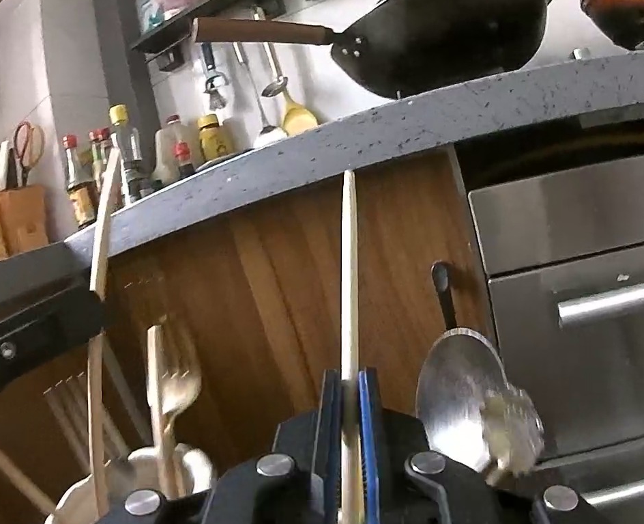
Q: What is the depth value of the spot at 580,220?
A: Close to 30.3 cm.
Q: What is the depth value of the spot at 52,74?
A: Close to 80.5 cm.
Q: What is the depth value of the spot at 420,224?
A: Close to 34.9 cm.
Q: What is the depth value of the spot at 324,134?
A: Close to 32.7 cm.
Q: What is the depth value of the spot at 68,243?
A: Close to 45.6 cm.
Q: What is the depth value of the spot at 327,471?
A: Close to 8.1 cm.
